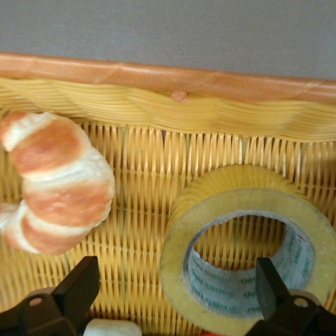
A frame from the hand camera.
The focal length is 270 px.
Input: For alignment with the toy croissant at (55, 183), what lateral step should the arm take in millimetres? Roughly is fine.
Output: 70 to the left
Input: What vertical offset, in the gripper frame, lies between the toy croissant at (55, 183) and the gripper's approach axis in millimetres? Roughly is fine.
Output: 55 up
